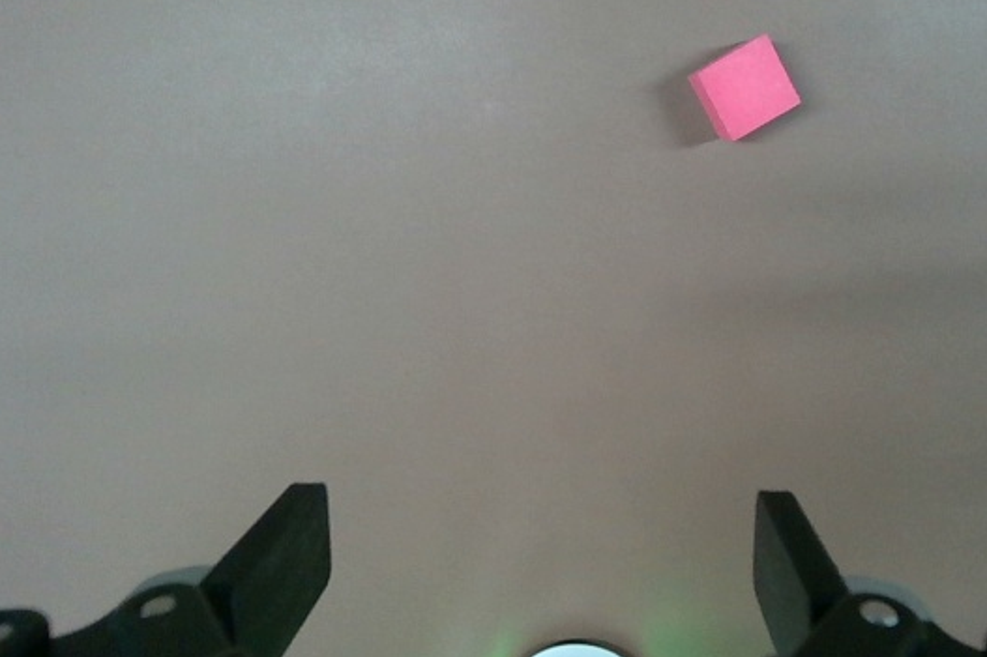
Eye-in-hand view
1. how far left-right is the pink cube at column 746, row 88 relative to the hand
12.9 centimetres to the right
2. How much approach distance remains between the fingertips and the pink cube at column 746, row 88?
About 40.1 centimetres
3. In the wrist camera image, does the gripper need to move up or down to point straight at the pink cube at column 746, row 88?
Up
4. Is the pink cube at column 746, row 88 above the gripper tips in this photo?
Yes
